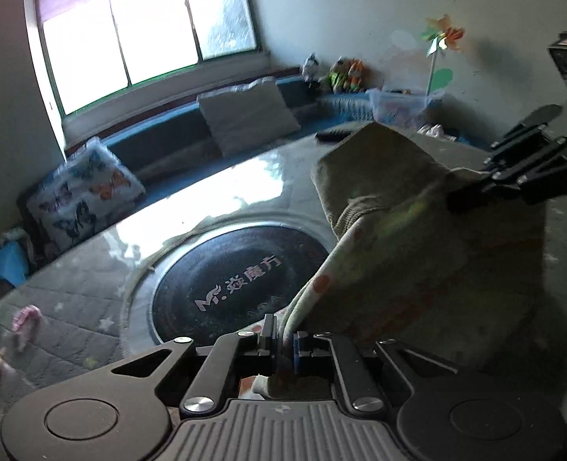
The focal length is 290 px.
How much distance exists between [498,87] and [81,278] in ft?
6.347

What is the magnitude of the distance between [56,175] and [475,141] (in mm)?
2391

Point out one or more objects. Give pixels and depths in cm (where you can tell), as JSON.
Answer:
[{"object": "window", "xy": [145, 35]}, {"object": "round black hotplate", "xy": [240, 284], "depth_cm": 32.5}, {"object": "butterfly cushion", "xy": [83, 195], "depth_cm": 128.2}, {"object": "table", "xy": [87, 321], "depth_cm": 30.7}, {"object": "small pink scrap", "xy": [27, 322]}, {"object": "blue bench", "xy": [158, 140], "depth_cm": 168.3}]

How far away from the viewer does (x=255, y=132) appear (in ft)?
6.150

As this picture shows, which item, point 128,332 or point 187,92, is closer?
point 128,332

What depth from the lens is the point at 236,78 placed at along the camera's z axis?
2.439 m

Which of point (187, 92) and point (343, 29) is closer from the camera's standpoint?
point (343, 29)

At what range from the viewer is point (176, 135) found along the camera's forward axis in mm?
1740

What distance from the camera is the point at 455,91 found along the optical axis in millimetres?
1394

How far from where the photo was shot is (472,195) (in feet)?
0.609

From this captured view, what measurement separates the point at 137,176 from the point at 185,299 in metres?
1.604

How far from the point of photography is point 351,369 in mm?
77

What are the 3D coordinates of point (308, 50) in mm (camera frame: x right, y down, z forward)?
(214, -1595, 2200)

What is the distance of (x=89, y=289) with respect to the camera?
1.191 feet

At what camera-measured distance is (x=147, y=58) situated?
83.03 inches

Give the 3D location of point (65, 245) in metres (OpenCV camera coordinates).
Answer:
(-1.095, 0.051, 1.157)

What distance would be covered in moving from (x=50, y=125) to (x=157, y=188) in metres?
0.917

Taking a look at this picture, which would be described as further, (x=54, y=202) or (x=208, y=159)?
(x=208, y=159)
